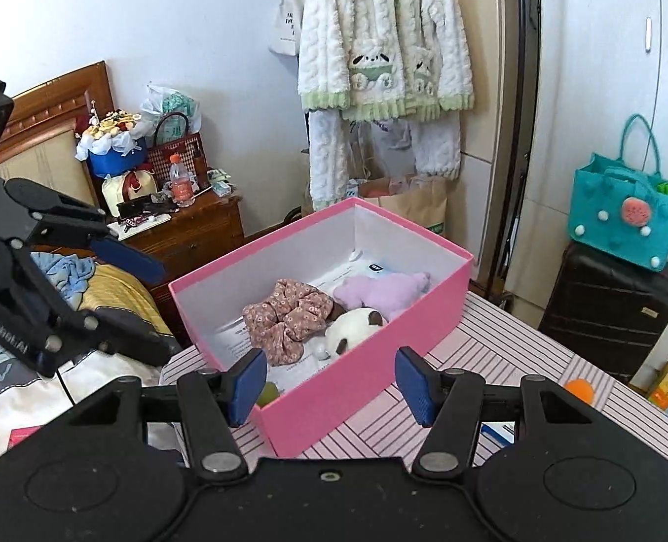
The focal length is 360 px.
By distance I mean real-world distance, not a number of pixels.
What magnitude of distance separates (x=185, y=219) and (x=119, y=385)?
1.088 m

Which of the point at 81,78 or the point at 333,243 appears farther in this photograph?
the point at 81,78

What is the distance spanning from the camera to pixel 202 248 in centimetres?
115.8

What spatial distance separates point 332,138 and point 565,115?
2.221ft

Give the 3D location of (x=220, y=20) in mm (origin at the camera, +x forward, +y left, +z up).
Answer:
(1114, 428, 956)

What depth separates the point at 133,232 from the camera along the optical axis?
3.247 ft

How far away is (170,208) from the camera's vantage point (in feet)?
3.535

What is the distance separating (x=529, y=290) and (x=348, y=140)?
2.626ft

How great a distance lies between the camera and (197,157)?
43.77 inches

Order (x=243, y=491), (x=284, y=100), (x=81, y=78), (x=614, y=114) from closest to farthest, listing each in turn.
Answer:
(x=243, y=491) → (x=614, y=114) → (x=81, y=78) → (x=284, y=100)

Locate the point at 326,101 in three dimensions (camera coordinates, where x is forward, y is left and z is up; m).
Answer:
(0.872, 0.019, 0.434)

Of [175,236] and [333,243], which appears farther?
[175,236]

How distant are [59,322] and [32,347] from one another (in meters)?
0.019

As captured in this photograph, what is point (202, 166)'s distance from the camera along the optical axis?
3.738 feet

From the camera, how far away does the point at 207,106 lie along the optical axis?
4.199 feet

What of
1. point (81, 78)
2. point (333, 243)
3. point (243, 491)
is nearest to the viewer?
point (243, 491)

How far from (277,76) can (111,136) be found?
29.47 inches

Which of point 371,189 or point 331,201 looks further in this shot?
point 371,189

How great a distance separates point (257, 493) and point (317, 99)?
0.950m

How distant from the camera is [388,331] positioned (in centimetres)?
32.5

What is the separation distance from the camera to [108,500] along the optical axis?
0.129 feet

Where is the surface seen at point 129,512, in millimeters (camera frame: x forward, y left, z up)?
(38, 29, -34)

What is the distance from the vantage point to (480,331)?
0.445m
